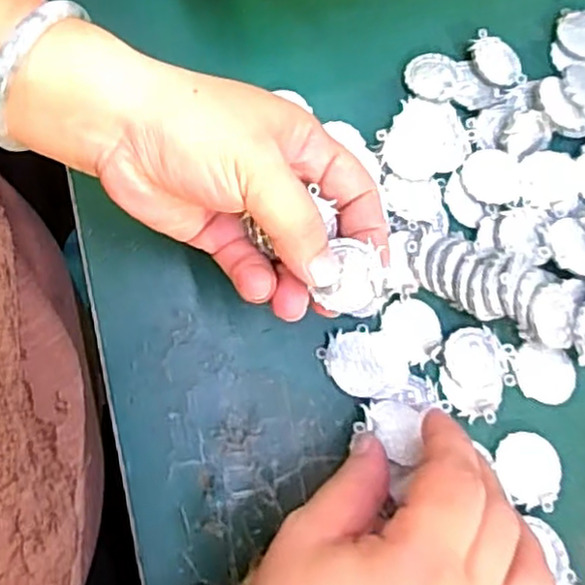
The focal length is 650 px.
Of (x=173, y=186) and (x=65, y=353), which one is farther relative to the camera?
(x=65, y=353)

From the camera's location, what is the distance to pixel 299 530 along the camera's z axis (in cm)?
27.5

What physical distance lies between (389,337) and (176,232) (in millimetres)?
121

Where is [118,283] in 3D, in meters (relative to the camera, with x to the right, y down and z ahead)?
(-0.086, -0.005, 0.314)

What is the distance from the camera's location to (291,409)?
1.082 ft

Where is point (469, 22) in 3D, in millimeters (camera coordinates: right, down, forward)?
(92, -147, 358)

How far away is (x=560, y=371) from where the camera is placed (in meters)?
0.35

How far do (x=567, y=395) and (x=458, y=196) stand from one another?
3.90 inches

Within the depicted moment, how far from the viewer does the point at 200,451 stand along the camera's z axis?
1.043 ft

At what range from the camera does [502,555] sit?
0.28m

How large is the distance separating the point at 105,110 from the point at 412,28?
19.8 centimetres

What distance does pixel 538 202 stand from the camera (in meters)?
0.35

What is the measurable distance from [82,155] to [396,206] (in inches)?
6.34

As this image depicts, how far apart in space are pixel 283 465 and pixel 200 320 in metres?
0.07

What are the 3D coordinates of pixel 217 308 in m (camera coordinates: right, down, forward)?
(-0.039, 0.005, 0.325)

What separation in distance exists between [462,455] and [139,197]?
0.15 metres

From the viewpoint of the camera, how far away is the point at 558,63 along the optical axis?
1.207 feet

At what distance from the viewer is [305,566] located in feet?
0.86

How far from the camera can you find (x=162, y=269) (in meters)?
0.32
